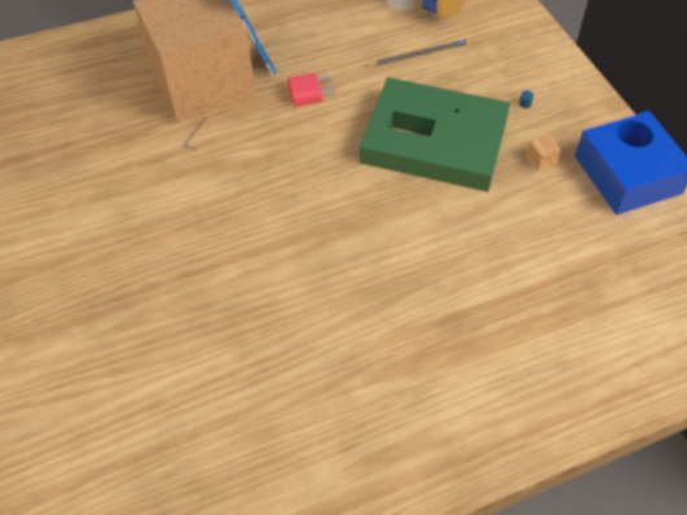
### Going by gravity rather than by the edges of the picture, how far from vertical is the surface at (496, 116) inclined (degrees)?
90

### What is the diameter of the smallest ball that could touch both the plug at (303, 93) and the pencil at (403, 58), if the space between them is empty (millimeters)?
50

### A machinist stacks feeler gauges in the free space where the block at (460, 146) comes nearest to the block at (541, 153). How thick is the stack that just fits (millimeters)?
32

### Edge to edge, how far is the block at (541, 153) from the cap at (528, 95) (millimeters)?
68

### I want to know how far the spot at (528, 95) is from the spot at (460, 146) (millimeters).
133

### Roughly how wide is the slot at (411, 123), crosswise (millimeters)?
28

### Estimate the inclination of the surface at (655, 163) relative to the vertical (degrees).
90

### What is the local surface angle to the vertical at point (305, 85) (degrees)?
89

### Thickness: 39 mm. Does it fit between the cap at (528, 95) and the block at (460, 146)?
nope

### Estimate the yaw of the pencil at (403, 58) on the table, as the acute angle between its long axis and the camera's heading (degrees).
73

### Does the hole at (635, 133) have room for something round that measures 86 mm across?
nope

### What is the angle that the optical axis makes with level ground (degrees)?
56

